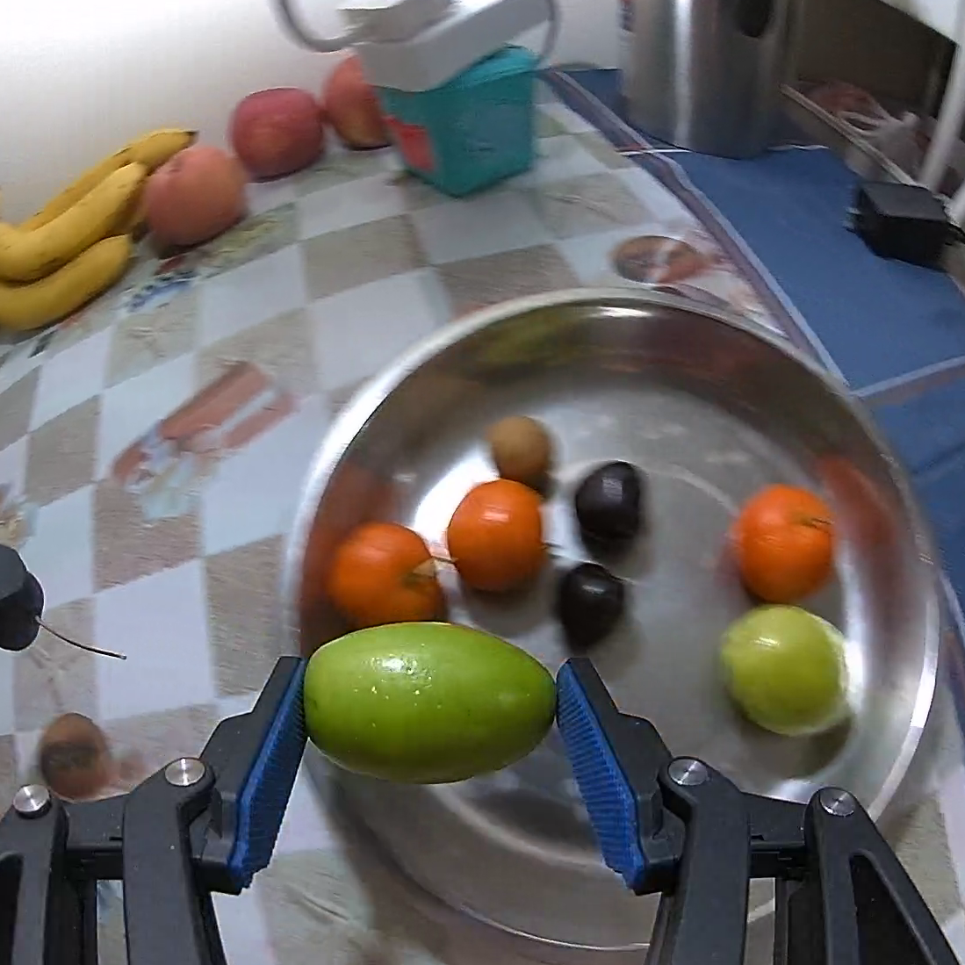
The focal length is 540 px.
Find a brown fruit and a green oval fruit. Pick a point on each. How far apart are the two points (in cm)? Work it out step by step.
Brown fruit: pixel (521, 448), depth ~ 18.5 cm
Green oval fruit: pixel (430, 702), depth ~ 10.1 cm
Difference in the image plane ~ 7.0 cm
Depth difference = 18.5 - 10.1 = 8.4 cm
Straight-line distance = sqrt(difference in the image plane**2 + depth difference**2) = sqrt(7.0**2 + 8.4**2) = 10.9 cm
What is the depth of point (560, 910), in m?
0.127
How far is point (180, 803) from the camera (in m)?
0.066
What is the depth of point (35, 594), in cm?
13.9
